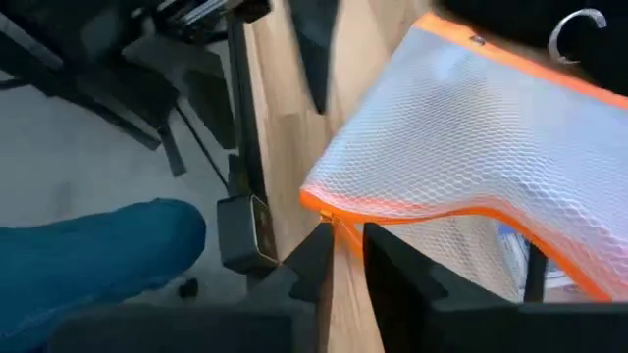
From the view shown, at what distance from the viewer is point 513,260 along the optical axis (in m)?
0.224

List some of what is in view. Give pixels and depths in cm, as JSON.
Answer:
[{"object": "person", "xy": [93, 260], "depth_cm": 55.8}]

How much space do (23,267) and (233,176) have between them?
54.6 cm

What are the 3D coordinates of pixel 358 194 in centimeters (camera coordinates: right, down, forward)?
(2.6, 1.0, 19.9)

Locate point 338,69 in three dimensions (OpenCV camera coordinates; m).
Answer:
(0.021, -0.108, 0.315)

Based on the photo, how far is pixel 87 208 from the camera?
124.5 cm

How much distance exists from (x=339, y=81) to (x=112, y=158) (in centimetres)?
134.7

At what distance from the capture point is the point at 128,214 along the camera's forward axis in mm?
615

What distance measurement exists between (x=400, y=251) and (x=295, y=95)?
0.252 meters

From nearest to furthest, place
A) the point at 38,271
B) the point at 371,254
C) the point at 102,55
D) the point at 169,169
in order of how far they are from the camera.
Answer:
the point at 371,254
the point at 102,55
the point at 38,271
the point at 169,169

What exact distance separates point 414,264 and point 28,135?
6.301 feet

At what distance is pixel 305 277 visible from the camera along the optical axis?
0.067 meters

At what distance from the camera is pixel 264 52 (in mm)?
339

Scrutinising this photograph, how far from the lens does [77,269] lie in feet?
1.798

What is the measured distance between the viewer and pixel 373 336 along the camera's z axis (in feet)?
0.713

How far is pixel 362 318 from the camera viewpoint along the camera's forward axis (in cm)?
22.3

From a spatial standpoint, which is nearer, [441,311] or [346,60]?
[441,311]

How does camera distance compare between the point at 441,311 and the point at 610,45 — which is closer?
the point at 441,311
